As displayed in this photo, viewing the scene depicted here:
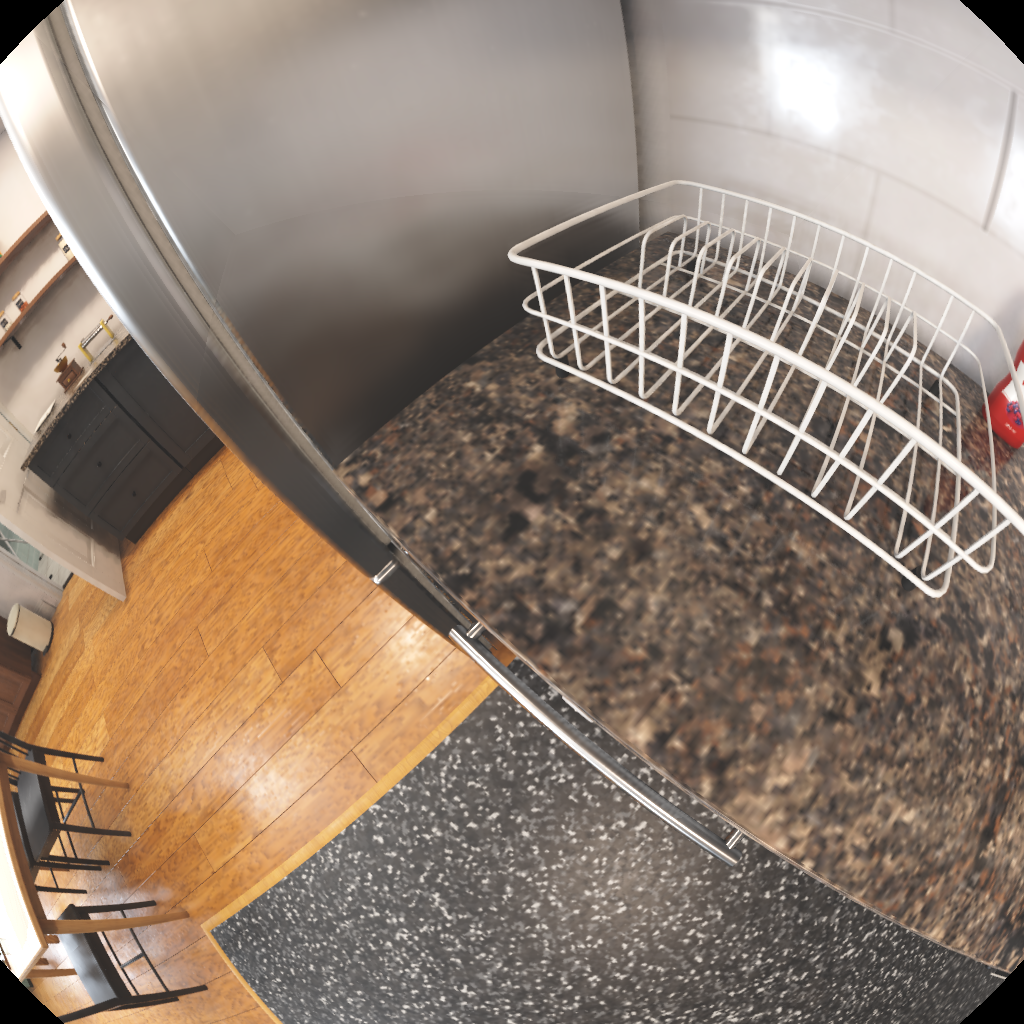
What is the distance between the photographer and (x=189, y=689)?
120.5 cm

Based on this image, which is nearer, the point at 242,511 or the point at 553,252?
the point at 553,252

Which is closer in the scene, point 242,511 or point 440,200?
point 440,200

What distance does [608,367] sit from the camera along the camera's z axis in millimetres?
298

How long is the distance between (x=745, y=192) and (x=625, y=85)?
22.4 centimetres

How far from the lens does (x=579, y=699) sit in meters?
0.222

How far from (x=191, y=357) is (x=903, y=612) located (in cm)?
56.1

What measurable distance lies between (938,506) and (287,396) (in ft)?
1.942

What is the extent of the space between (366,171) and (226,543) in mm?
1830

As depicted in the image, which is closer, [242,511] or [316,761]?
[316,761]

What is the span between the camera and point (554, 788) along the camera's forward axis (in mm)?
909

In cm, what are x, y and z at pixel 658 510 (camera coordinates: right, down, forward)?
(10.3, -0.1, 27.7)

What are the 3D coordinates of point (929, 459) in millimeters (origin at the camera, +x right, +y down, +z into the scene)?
(403, -51, 246)

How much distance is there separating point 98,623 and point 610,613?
2.868m

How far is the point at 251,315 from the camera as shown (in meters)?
0.248

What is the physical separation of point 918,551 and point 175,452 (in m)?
2.620

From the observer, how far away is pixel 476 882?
785 millimetres

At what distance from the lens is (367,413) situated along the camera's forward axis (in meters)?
0.392

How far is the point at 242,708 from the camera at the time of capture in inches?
45.04

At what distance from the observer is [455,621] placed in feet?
2.639

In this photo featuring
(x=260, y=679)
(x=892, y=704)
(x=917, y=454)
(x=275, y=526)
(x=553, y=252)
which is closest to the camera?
(x=892, y=704)

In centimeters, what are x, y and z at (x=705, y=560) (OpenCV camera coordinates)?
(12.9, 3.2, 25.1)

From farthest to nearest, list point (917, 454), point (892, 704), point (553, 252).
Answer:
point (553, 252) → point (917, 454) → point (892, 704)
